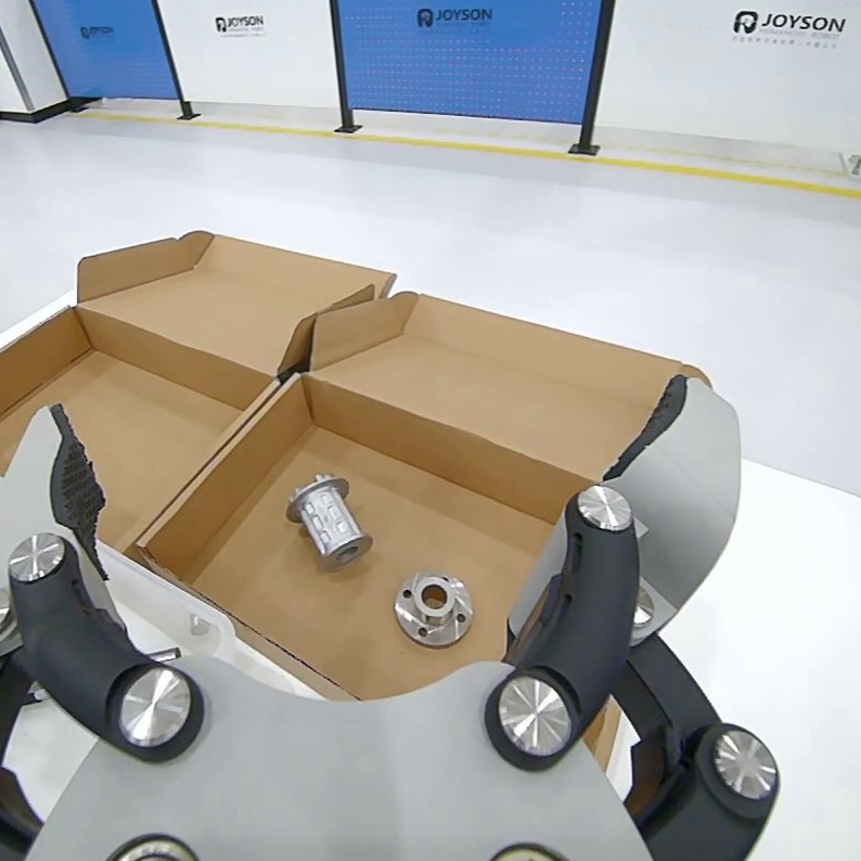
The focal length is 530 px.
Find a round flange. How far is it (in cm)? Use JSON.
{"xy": [434, 613], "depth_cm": 37.2}
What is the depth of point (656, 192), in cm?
248.0
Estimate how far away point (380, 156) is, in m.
2.974
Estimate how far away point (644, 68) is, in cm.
257.6
